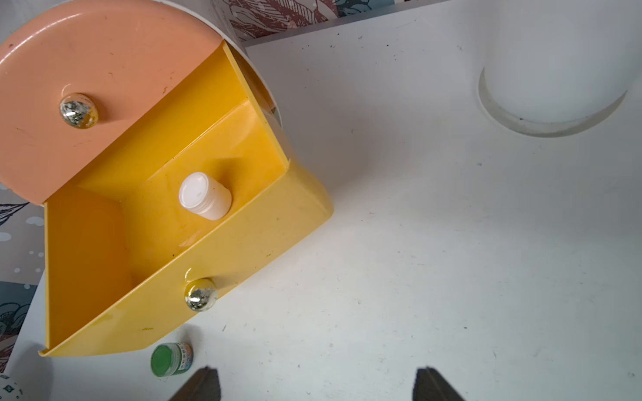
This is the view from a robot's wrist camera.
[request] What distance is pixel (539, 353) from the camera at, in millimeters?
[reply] 236 millimeters
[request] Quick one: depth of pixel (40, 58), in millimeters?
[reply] 186 millimeters
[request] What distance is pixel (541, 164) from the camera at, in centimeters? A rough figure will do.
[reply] 28 centimeters
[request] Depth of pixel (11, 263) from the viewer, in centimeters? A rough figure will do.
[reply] 53 centimeters
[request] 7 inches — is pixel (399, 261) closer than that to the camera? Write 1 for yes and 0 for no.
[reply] 0
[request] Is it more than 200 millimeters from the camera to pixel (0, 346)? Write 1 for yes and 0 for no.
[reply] 1
